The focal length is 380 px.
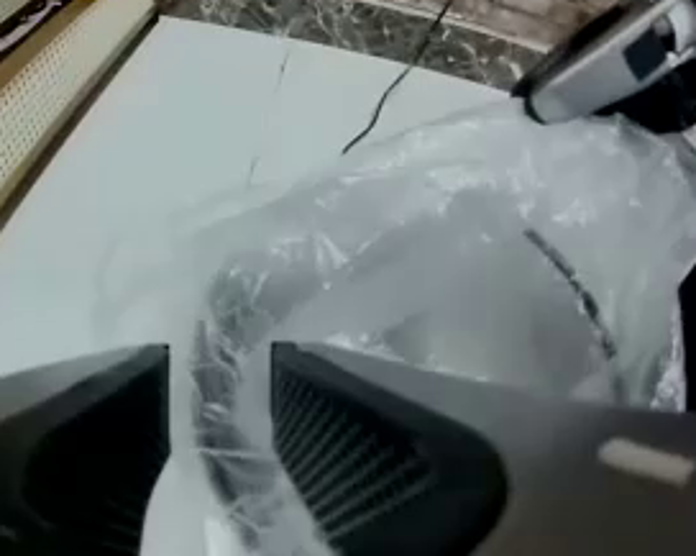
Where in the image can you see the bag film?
(456, 254)

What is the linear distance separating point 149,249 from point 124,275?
46mm

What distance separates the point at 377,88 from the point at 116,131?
50.0 cm

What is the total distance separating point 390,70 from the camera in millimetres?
758

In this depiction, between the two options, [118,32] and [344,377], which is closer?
[344,377]

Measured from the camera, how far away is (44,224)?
1.291ft

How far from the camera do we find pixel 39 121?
1.180ft

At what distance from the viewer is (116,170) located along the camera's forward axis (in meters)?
0.461

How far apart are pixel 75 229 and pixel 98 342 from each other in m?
0.156

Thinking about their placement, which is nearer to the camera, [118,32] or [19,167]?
[19,167]

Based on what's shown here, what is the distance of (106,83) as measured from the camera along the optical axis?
0.520 m

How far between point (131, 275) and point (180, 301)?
68 millimetres

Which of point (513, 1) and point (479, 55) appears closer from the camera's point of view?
point (513, 1)

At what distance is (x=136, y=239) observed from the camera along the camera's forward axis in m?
0.435

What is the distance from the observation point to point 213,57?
0.626 m

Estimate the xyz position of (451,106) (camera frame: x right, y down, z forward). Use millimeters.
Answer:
(223, -328, 752)

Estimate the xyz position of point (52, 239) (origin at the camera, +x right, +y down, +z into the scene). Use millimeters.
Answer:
(-362, -29, 391)

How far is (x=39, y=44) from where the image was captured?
301mm
